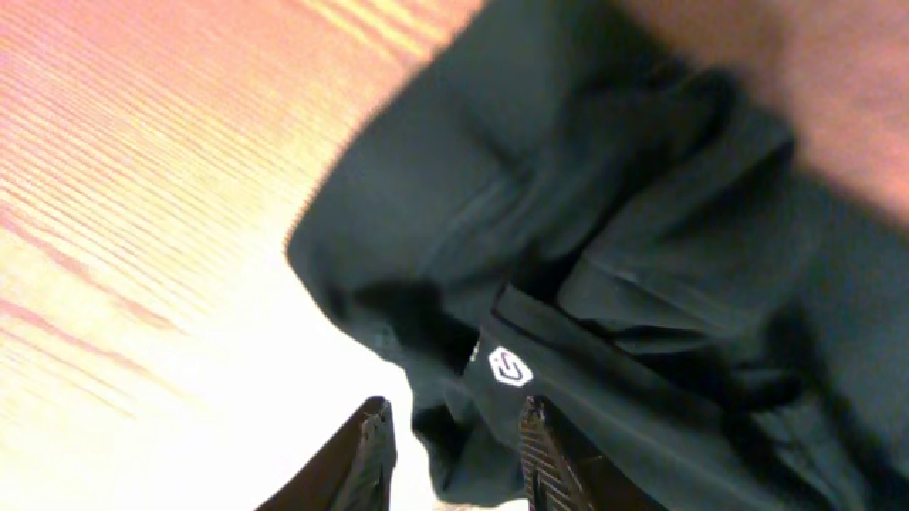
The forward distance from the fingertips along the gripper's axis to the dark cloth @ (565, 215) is 0.120 m.
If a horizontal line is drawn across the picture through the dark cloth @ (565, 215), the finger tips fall below it.
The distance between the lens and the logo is 0.189 m.
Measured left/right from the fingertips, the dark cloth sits 0.048 m right.
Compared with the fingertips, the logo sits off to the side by 0.023 m right.
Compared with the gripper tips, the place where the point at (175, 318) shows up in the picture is higher.
